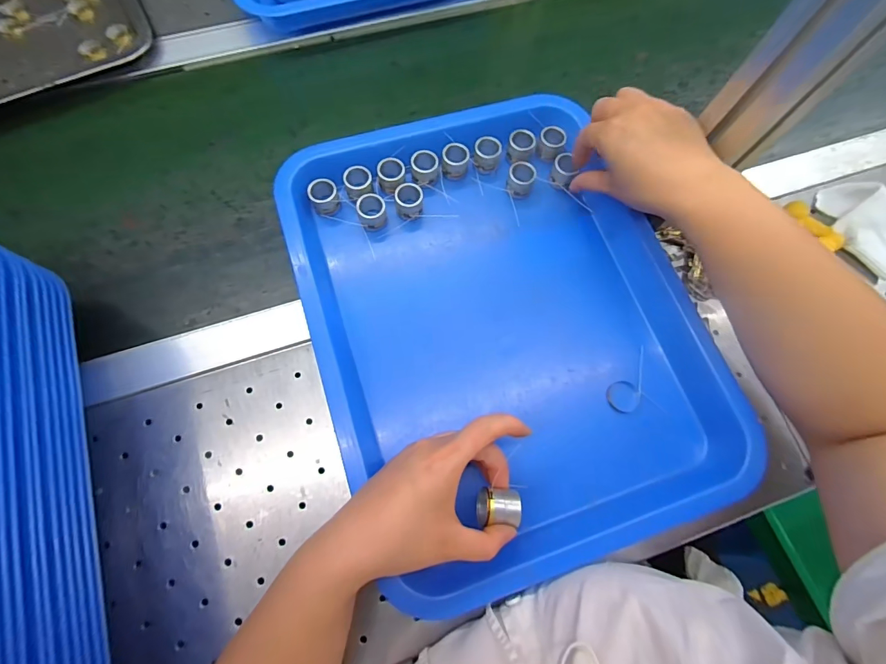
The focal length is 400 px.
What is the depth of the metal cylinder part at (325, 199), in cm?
36.2
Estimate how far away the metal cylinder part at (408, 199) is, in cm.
36.7
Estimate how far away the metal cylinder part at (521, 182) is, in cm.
37.9
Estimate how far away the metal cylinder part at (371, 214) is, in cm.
36.2
